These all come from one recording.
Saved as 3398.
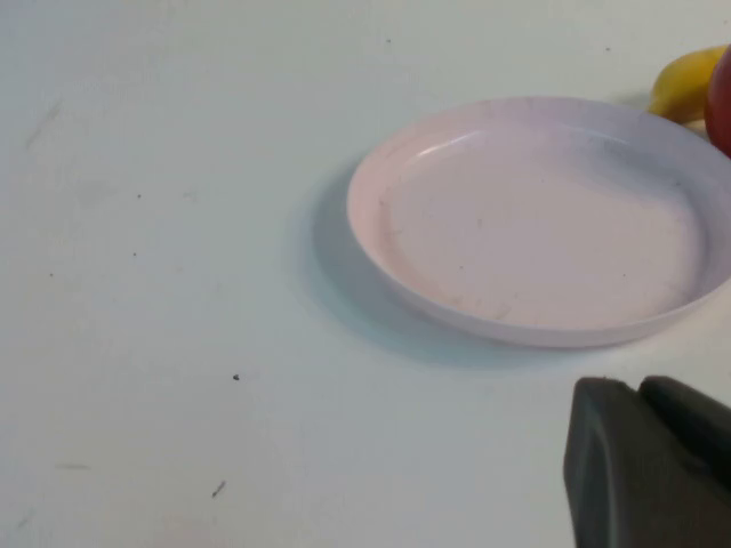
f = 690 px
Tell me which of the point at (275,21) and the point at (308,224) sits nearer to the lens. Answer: The point at (308,224), by the look of it.
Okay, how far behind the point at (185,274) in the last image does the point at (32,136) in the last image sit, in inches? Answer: By about 4.3in.
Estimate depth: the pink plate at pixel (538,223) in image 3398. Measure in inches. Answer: 13.0in, roughly.
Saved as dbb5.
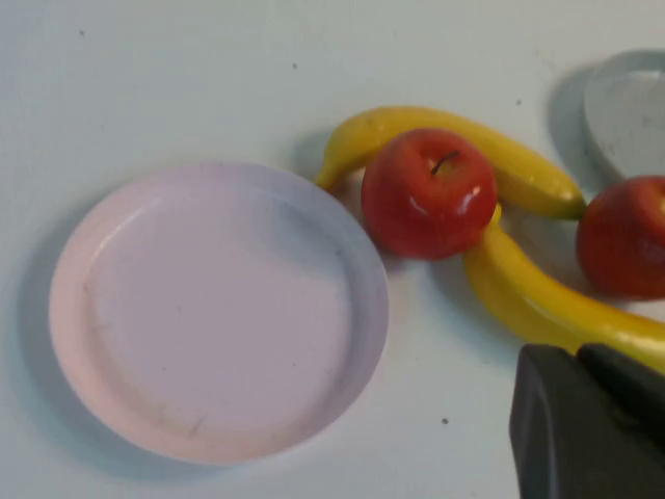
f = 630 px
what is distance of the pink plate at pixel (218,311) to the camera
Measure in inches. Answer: Estimated at 14.0in.
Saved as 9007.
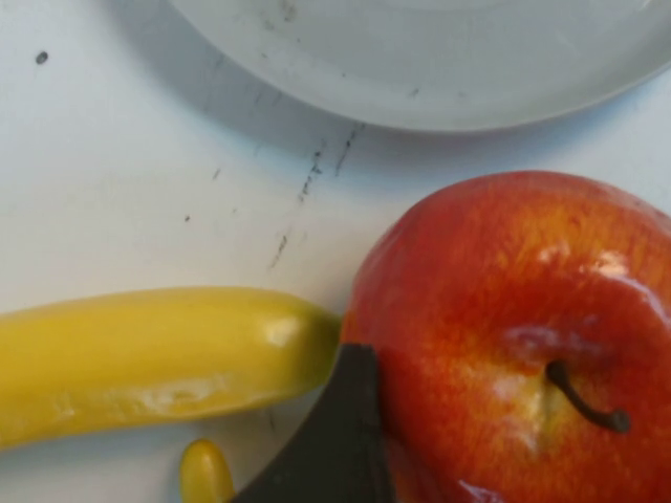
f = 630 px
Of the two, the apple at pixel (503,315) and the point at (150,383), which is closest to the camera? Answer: It looks like the apple at pixel (503,315) is nearer.
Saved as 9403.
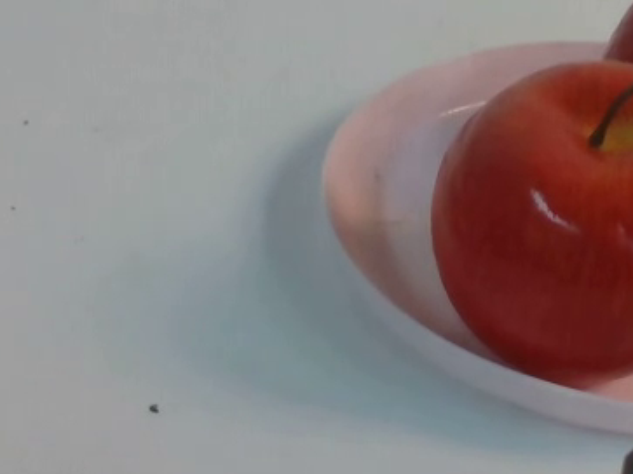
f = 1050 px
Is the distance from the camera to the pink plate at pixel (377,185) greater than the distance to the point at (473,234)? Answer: Yes.
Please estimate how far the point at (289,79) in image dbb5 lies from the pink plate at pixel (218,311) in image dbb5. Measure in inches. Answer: I'd say 7.4in.
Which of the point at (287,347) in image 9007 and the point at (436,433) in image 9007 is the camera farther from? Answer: Farther: the point at (287,347) in image 9007
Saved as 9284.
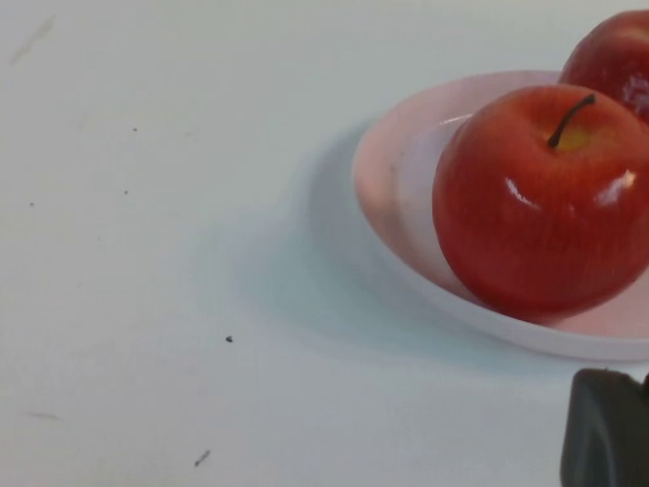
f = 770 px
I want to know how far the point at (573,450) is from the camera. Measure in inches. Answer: 4.4in from the camera.
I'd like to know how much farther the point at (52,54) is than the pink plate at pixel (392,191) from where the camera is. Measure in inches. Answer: Estimated 4.0in.
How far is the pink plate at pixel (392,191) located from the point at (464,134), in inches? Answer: It comes to 3.1in.
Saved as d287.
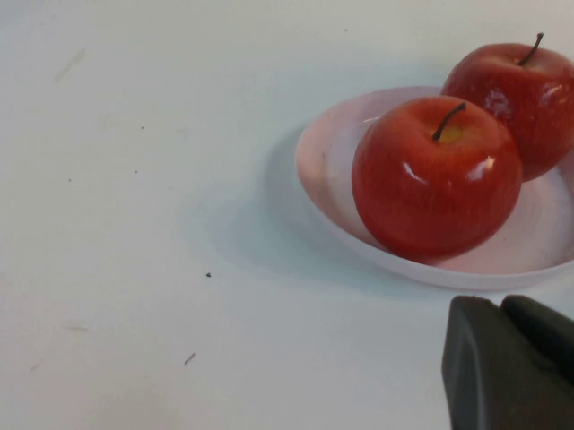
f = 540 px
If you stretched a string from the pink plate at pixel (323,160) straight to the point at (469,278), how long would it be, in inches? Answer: Roughly 4.8in in a straight line.
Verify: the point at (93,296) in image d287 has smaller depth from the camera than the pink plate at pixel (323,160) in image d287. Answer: Yes.
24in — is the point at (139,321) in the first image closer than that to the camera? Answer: Yes.
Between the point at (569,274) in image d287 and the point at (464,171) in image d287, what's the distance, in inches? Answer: Approximately 3.8in.
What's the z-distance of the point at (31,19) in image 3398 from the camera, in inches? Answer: Approximately 22.9in.
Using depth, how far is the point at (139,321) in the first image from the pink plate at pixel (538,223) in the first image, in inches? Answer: That's roughly 7.5in.
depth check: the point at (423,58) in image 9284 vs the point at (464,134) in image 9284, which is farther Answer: The point at (423,58) in image 9284.
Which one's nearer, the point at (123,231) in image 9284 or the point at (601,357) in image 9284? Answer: The nearer one is the point at (601,357) in image 9284.
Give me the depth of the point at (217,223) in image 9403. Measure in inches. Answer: 13.2in, roughly.
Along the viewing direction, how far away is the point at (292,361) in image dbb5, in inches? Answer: The camera is 13.7in from the point at (292,361) in image dbb5.
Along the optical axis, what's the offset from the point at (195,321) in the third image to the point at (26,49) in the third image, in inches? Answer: Depth difference is 1.3in.
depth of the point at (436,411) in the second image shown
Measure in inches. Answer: 13.7in from the camera.
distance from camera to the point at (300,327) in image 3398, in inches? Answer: Roughly 11.6in from the viewpoint.
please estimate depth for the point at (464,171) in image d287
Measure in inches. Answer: Roughly 9.2in from the viewpoint.
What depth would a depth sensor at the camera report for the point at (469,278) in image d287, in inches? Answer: The camera is 10.4in from the point at (469,278) in image d287.
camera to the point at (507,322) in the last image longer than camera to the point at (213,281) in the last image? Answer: No.
